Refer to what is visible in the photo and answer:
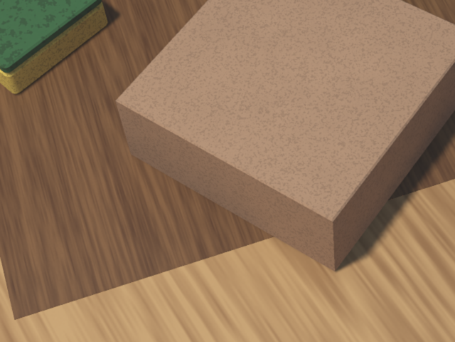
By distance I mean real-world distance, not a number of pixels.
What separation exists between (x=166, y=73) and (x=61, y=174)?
0.253 feet

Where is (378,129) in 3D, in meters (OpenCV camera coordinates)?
(0.067, -0.018, 0.513)

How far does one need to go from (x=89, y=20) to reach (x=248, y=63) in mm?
110

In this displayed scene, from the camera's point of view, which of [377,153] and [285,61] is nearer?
[377,153]

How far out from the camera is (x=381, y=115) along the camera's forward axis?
0.52m

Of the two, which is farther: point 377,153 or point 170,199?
point 170,199

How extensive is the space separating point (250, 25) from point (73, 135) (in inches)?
4.22

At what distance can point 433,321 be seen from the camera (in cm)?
51.0

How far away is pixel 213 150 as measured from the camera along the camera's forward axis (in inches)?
20.29

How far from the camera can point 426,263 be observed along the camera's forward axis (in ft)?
1.73

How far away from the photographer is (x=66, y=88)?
601mm

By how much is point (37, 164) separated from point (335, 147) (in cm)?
15.7

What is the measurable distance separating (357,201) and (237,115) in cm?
6.8

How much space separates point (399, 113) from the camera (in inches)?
20.34

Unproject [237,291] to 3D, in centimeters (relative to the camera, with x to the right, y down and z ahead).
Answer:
(0.4, 5.5, 52.7)

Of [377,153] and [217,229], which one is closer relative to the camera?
[377,153]

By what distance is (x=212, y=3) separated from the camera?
0.56 metres

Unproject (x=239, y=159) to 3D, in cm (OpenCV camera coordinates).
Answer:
(0.5, -0.5, 51.1)

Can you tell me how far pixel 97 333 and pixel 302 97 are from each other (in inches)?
5.55

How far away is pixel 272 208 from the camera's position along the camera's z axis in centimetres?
51.8

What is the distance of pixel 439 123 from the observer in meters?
0.56
